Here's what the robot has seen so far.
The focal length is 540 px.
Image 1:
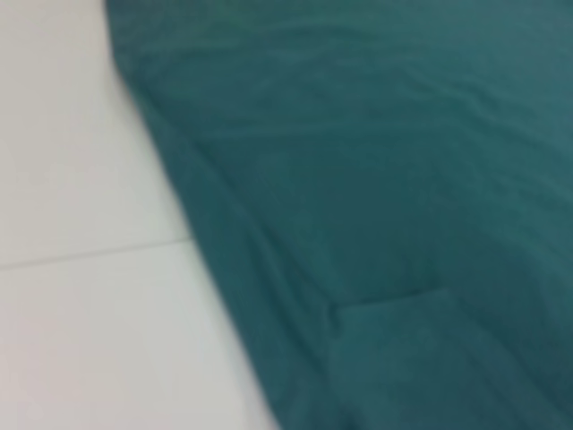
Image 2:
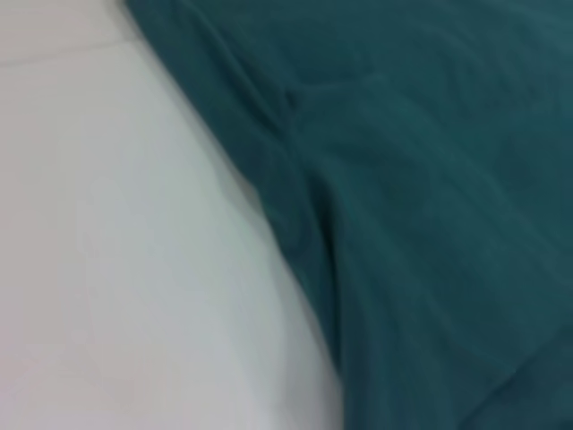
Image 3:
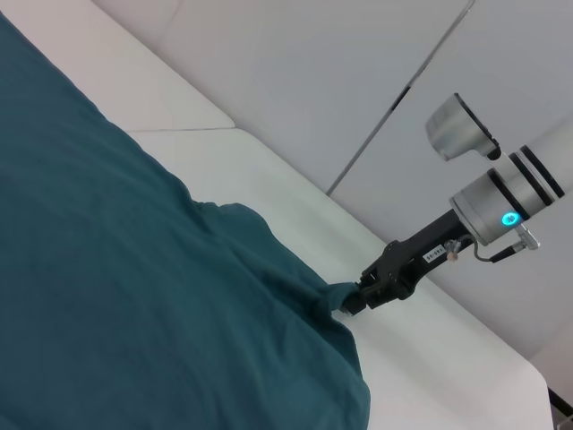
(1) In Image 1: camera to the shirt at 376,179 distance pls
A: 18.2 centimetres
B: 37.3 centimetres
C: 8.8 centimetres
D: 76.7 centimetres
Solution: B: 37.3 centimetres
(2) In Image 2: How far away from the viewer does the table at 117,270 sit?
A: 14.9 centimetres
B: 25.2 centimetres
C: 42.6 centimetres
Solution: B: 25.2 centimetres
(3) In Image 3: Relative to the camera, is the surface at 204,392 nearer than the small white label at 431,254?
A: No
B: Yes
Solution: B: Yes
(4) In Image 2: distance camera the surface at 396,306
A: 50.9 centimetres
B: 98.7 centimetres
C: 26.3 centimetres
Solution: C: 26.3 centimetres
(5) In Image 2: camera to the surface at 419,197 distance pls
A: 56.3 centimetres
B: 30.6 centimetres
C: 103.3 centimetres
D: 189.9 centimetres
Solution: B: 30.6 centimetres
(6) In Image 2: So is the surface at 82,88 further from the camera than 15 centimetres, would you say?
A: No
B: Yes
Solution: B: Yes
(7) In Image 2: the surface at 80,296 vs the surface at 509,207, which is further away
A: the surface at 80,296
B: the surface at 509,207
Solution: B: the surface at 509,207
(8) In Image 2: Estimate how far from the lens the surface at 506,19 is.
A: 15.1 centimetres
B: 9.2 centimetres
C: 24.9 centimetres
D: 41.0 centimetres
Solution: D: 41.0 centimetres
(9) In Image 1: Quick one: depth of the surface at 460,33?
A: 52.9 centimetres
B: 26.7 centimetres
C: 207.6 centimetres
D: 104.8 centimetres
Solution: A: 52.9 centimetres
